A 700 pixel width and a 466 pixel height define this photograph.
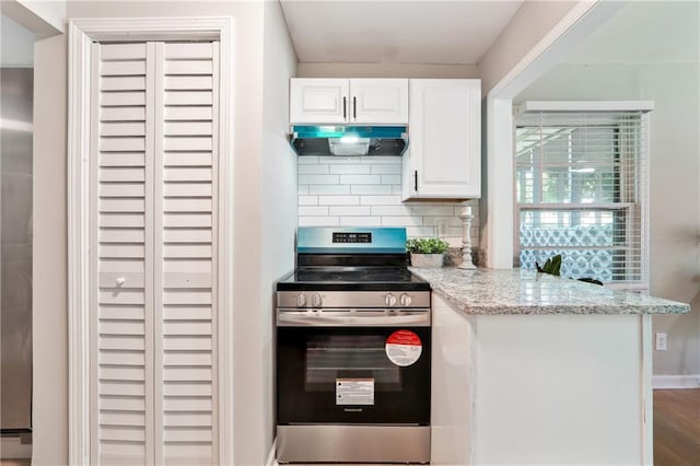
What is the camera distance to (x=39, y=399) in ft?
4.93

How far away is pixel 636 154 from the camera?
2645mm

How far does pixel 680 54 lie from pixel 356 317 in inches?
123

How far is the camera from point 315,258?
2.37 metres

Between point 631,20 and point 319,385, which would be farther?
point 631,20

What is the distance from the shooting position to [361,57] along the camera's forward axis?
239 centimetres

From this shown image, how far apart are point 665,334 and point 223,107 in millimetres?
3536

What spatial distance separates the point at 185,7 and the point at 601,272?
3267 millimetres

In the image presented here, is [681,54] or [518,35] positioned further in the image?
[681,54]

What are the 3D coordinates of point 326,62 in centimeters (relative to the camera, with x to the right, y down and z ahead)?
(-17, -125, 247)

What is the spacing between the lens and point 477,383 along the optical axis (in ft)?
3.65

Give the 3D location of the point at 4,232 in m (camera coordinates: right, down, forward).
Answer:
(-1.70, 0.00, 1.66)

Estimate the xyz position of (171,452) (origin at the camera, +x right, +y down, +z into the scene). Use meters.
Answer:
(-0.80, 0.98, 1.51)

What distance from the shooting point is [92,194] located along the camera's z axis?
1.51 m

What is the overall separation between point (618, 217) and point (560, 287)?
6.03ft

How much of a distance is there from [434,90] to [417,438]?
202 centimetres

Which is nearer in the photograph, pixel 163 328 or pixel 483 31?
pixel 163 328

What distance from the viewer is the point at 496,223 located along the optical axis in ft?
7.35

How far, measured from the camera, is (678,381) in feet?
8.70

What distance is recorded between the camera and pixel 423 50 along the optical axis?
230cm

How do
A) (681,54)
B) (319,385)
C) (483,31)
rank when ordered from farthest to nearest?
(681,54), (483,31), (319,385)

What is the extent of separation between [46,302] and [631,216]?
150 inches

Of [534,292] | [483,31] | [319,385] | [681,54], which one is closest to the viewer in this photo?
[534,292]
